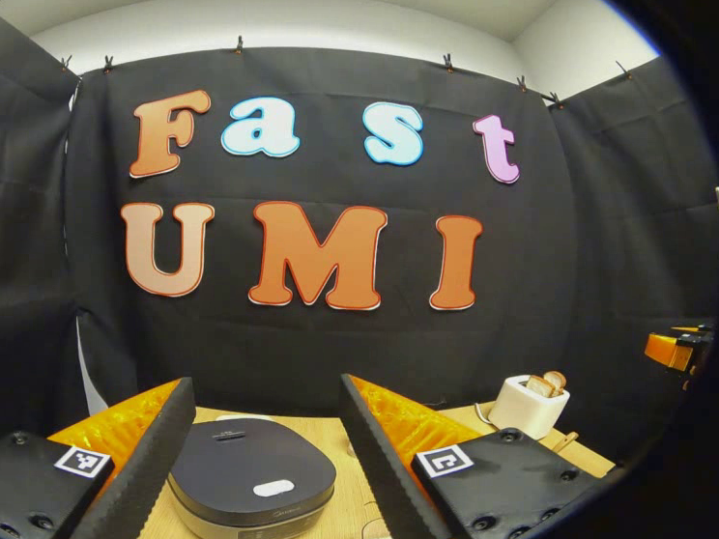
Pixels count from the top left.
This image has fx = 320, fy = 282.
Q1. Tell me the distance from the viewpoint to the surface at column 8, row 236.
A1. 15.4 in.

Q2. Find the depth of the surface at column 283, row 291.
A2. 31.4 in.

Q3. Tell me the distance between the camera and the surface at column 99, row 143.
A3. 25.8 in.

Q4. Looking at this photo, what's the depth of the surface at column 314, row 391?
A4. 33.3 in.

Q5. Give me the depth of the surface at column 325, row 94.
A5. 31.7 in.

